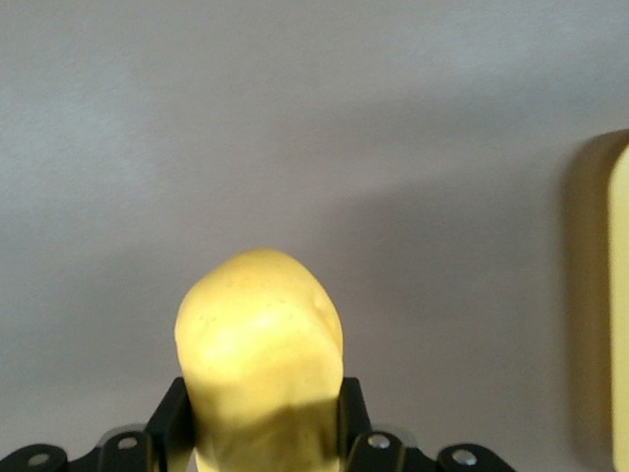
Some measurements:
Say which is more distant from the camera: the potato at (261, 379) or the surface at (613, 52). The surface at (613, 52).
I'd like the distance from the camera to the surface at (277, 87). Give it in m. Roughly 0.289 m.
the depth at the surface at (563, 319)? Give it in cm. Roughly 33.2 cm.
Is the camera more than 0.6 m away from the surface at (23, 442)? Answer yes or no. No.
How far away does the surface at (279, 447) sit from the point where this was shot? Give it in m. Roughly 0.133 m.
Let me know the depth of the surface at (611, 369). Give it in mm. Roughly 340 mm.
